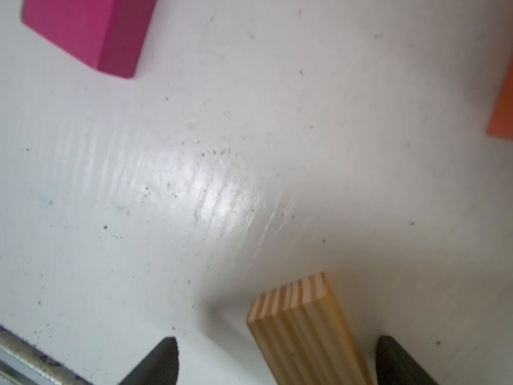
- How far from the camera would you say the plain wood block near <315, 352> is?
- 0.09 meters
